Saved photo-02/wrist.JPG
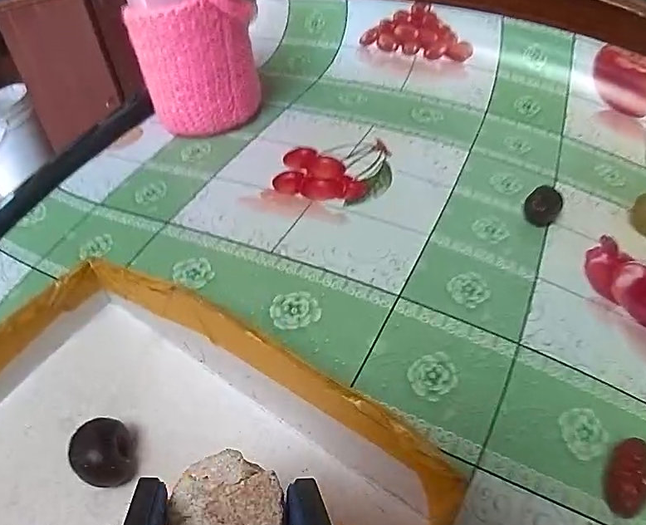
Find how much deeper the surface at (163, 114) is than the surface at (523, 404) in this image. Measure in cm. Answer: 14.8 cm.
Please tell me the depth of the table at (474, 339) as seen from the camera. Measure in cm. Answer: 21.2 cm.
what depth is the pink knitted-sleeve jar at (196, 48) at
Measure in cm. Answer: 29.5 cm.
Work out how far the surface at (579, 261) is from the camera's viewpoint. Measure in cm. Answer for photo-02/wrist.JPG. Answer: 24.7 cm.
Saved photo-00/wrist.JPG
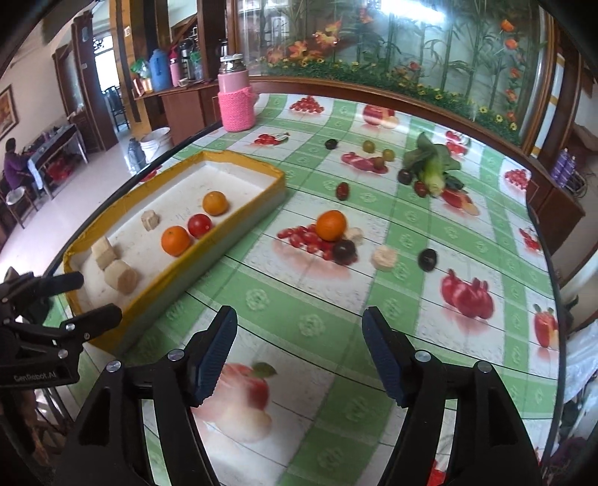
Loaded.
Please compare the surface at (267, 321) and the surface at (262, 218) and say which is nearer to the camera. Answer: The surface at (267, 321).
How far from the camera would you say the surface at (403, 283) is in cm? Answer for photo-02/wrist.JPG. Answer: 23.6 cm.
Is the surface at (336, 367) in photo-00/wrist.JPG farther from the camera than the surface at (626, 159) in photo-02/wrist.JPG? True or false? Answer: False.
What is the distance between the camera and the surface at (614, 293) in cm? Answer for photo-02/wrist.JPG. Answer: 23.2 cm.
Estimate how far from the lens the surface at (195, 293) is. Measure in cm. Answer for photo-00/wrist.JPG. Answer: 21.7 cm.
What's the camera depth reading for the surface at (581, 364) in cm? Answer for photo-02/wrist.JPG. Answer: 20.3 cm.
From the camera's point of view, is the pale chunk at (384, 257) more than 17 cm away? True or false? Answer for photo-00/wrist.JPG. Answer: True.
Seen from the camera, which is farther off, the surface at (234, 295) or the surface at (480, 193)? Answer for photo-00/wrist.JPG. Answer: The surface at (480, 193).
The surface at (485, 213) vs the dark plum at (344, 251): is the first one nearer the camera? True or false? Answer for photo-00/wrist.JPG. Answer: False.
